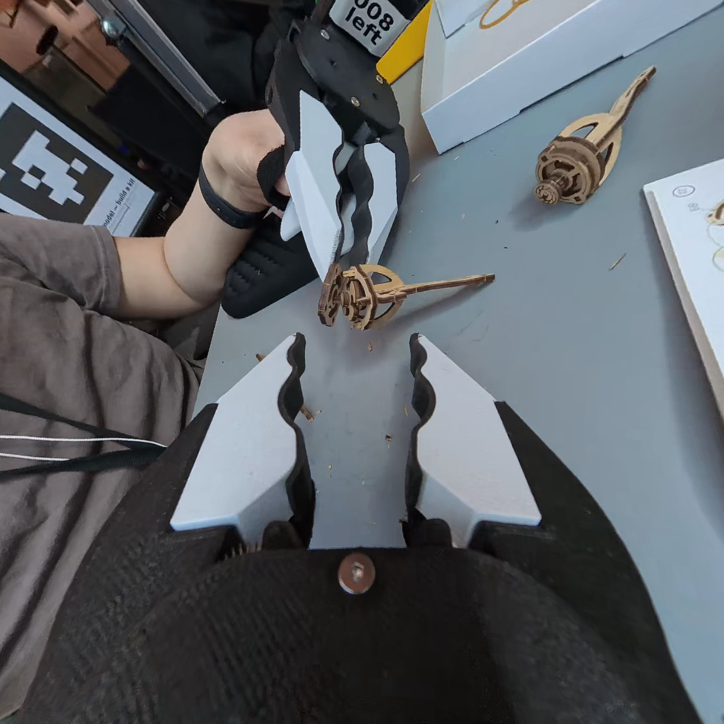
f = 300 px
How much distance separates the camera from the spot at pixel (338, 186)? 158 mm.
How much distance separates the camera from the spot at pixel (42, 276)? 308 mm.
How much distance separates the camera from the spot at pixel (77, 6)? 3826 mm.
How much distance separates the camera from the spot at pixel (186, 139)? 1074 mm.
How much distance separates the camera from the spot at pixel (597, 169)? 137 mm.
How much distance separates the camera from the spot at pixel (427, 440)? 80 mm.
